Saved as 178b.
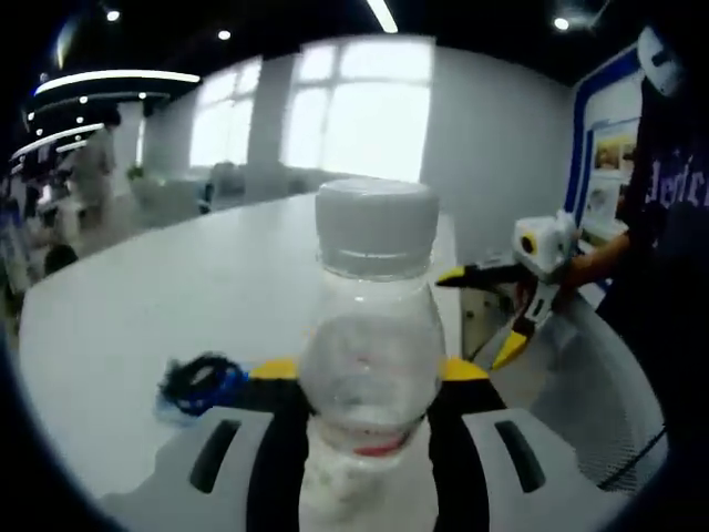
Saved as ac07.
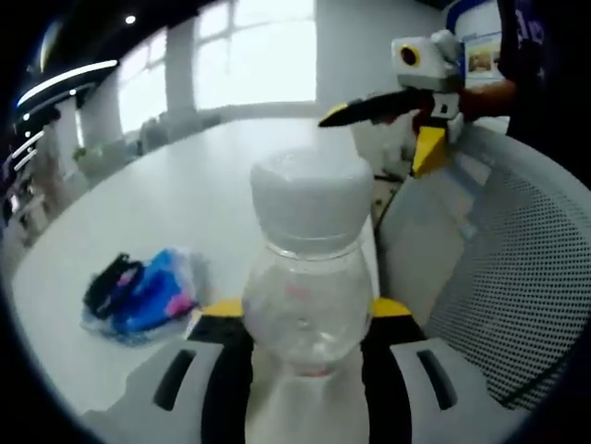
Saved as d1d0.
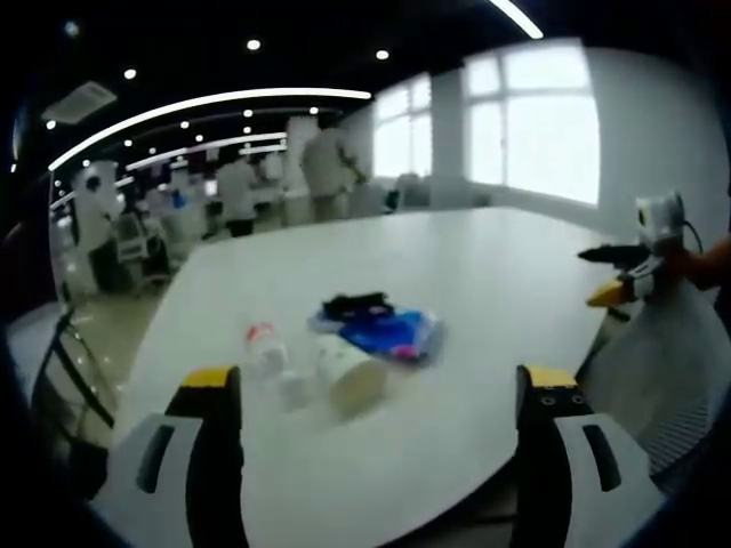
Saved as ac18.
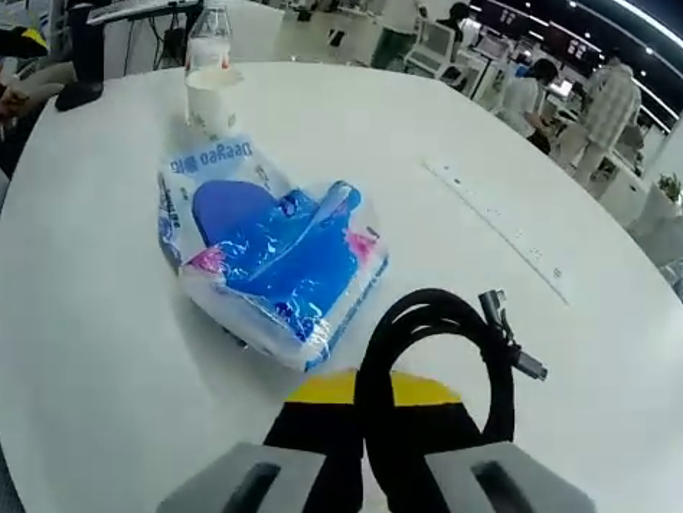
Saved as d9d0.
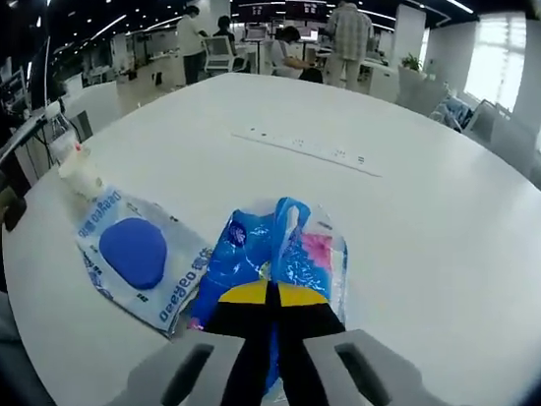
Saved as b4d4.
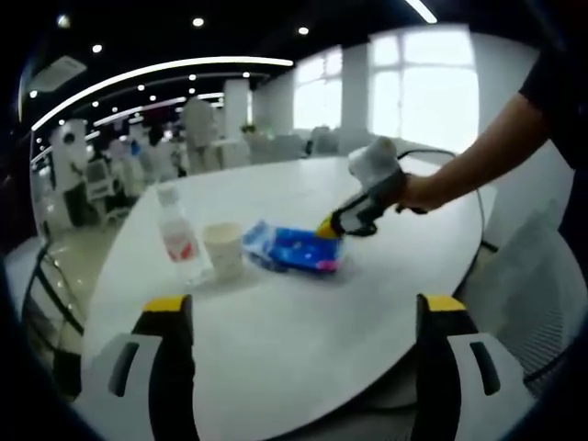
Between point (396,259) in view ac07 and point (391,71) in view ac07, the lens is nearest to point (396,259) in view ac07.
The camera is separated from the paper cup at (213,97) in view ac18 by 0.8 feet.
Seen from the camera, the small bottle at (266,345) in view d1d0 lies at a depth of 1.0 feet.
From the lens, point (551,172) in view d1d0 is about 6.1 feet away.
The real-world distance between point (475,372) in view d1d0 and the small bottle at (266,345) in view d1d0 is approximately 1.0 feet.
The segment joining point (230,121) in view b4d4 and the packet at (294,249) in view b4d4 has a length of 19.1 feet.
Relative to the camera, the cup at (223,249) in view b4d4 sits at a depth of 1.0 feet.
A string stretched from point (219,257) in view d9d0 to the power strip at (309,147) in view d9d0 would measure 1.0 feet.
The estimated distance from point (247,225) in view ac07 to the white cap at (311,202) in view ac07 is 0.9 feet.
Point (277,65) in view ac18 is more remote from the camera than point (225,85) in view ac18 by 1.0 feet.
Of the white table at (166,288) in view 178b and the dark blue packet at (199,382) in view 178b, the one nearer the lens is the dark blue packet.
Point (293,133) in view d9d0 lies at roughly 1.4 feet from the camera.
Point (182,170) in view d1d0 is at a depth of 7.8 feet.
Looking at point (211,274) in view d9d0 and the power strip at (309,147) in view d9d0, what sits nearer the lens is point (211,274) in view d9d0.
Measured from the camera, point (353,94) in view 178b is 7.1 feet away.
